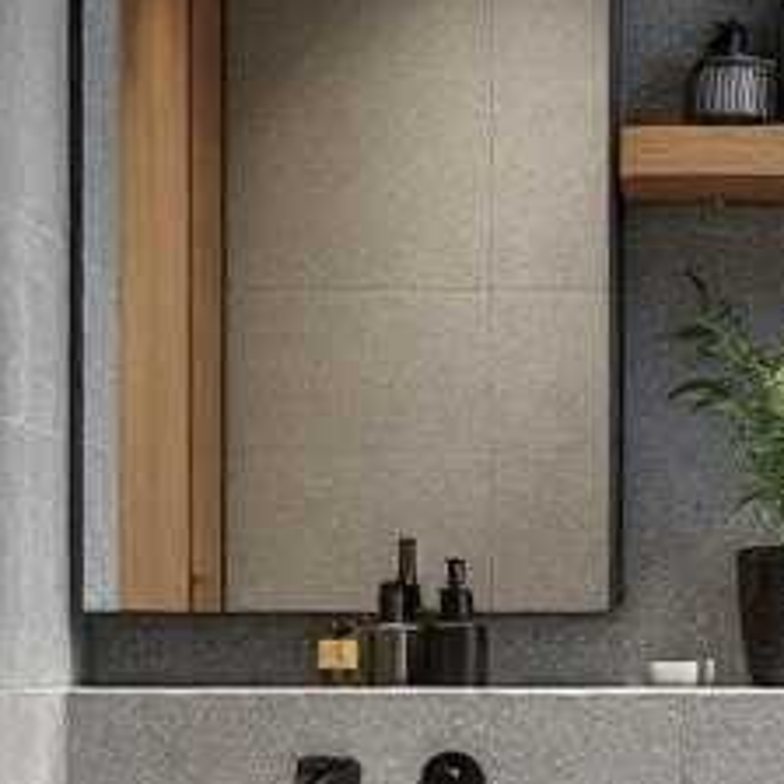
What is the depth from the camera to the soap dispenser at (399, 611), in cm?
293.9
